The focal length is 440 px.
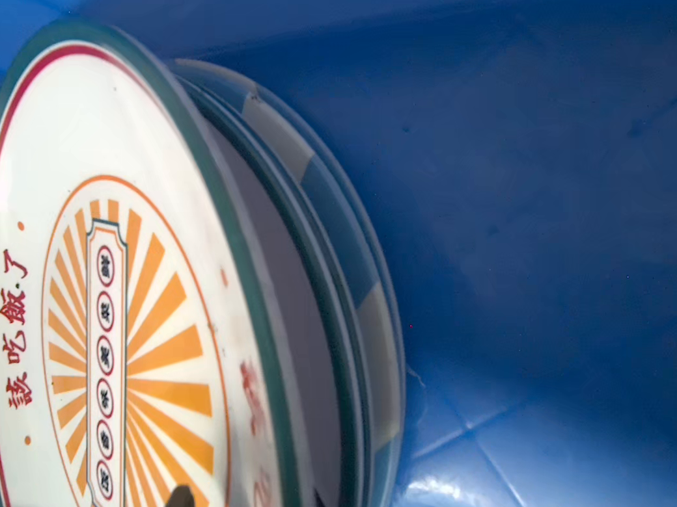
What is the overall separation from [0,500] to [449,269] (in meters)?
0.213

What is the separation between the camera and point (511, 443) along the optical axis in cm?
13.0

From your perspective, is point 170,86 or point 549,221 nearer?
point 170,86

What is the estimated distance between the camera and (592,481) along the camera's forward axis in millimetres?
124

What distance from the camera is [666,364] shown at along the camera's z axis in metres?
0.118

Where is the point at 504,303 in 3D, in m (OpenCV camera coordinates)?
(0.042, 0.013, 0.129)

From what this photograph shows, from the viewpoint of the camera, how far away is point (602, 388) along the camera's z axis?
0.402 ft

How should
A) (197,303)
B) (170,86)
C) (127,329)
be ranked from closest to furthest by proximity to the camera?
(170,86) < (197,303) < (127,329)

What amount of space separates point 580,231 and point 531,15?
52 millimetres

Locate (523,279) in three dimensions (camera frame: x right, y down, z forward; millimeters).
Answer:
(45, 6, 127)

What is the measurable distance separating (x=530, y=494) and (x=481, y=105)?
97mm

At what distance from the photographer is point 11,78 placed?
12.8cm

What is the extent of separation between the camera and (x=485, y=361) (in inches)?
5.17

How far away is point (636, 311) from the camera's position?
11.9 cm

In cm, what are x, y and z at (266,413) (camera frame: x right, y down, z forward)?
(-1.1, 2.3, 6.5)

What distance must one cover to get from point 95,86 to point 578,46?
121mm

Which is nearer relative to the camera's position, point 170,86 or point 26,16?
point 170,86

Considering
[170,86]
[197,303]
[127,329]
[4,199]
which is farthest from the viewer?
[4,199]

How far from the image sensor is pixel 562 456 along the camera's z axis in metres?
0.126

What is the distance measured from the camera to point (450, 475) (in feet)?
0.447

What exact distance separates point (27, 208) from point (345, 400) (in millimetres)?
139

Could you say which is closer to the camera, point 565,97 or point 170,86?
point 170,86
